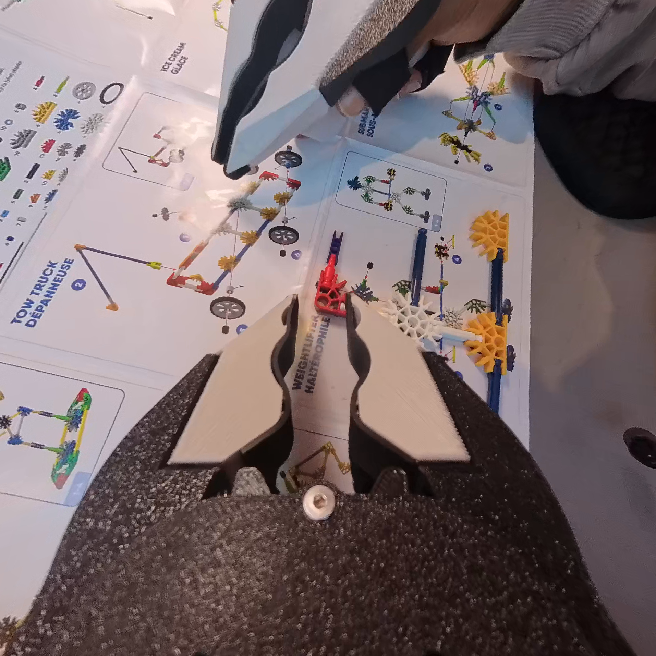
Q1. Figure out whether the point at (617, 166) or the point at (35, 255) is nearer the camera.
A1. The point at (35, 255).

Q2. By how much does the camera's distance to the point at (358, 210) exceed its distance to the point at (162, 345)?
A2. Roughly 1.5 inches.

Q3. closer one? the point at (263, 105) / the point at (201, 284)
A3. The point at (263, 105).

